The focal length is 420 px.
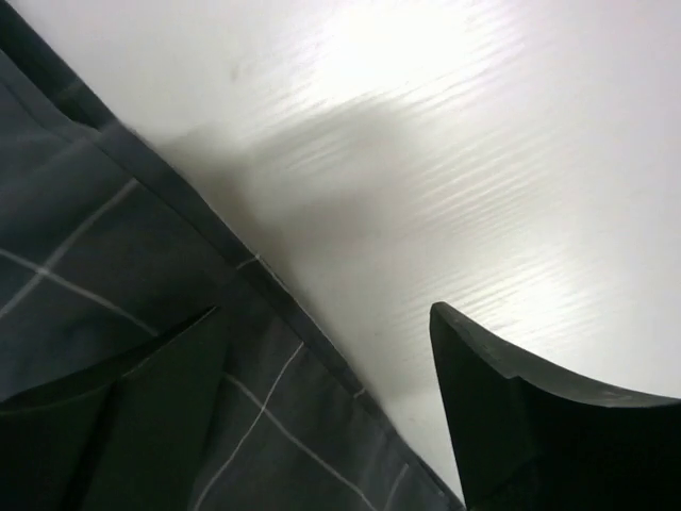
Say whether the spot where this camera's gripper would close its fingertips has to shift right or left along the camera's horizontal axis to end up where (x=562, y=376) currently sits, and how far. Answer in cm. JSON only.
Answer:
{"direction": "right", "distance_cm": 4.9}

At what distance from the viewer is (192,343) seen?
0.12 m

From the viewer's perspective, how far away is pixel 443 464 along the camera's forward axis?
0.752ft

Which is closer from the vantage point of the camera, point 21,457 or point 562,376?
point 21,457

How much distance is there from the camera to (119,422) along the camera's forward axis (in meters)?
0.08

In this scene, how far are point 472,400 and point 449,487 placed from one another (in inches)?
6.49

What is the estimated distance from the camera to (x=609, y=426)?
49mm

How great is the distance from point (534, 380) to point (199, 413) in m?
0.09

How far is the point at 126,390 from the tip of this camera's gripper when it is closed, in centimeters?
7.8

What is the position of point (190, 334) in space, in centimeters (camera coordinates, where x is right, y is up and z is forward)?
(-4.2, -2.1, 11.5)

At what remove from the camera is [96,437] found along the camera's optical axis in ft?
0.23

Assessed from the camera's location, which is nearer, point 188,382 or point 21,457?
point 21,457

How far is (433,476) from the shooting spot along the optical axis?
0.762 ft

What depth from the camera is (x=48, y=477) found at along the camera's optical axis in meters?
0.06

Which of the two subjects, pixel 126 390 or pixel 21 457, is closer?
pixel 21 457

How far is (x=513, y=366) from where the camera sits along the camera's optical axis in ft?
0.29

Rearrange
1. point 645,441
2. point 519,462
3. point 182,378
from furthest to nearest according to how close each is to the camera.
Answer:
point 182,378 → point 519,462 → point 645,441

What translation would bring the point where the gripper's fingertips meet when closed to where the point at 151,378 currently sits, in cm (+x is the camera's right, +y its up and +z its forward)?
(-3.6, -0.7, -5.8)

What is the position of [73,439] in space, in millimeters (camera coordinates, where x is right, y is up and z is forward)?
(-42, -28, 65)

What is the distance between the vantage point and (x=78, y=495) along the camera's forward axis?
2.70 inches

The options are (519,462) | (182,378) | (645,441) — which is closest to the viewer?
(645,441)

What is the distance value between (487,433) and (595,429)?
4.2cm

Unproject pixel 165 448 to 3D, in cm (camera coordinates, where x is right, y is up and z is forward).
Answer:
(-4.1, -4.4, 9.7)

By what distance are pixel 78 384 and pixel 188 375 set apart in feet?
0.11
